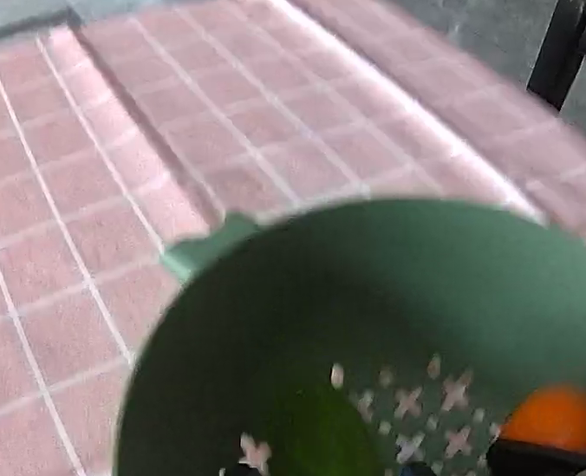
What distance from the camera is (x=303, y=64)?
450 mm

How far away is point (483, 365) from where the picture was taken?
0.258 meters

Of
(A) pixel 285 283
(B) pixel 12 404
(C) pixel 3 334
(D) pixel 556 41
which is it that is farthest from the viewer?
(D) pixel 556 41

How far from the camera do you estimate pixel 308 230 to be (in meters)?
0.217

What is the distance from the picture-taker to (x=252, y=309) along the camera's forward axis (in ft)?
0.692

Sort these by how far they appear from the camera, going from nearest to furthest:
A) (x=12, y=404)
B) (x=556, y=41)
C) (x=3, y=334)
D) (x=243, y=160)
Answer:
(x=12, y=404)
(x=3, y=334)
(x=243, y=160)
(x=556, y=41)

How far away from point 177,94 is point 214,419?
263 mm

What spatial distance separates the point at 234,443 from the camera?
21.0 centimetres

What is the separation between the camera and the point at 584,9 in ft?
1.916

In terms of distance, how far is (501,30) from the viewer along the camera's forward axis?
1.562m

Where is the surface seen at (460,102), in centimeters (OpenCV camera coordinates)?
(11.5, -9.7, 43.7)

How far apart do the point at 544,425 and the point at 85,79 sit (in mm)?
358

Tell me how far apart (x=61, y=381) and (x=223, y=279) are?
10.5 centimetres

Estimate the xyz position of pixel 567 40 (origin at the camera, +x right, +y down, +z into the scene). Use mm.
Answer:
(285, -218, 623)

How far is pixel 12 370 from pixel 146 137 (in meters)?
0.164

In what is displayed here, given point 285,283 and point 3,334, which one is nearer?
point 285,283

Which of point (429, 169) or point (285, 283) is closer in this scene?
point (285, 283)

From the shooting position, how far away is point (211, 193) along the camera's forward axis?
0.341m

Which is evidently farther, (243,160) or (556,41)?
(556,41)

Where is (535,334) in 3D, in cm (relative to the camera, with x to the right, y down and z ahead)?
(9.7, 3.7, 24.5)

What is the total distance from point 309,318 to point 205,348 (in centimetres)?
5.0

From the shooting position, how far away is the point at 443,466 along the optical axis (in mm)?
240

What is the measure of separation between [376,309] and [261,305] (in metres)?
0.054
